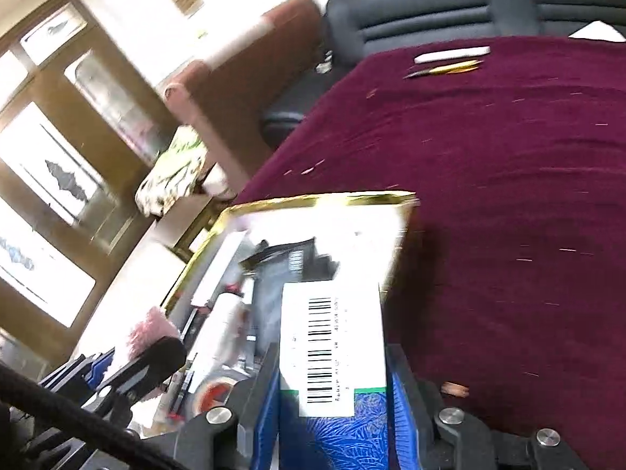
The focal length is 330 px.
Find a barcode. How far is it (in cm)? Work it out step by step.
Location: (321, 328)
Endpoints: (320, 297), (320, 403)
Span in the image = 403 - 297 = 106 px
Actual span ≈ 3.7 cm
Distance = focal length × actual span / span in the image = 330 × 3.7 / 106 = 11.5 cm
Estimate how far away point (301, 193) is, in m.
0.37
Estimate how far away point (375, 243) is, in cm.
23.2
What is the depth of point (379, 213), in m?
0.26
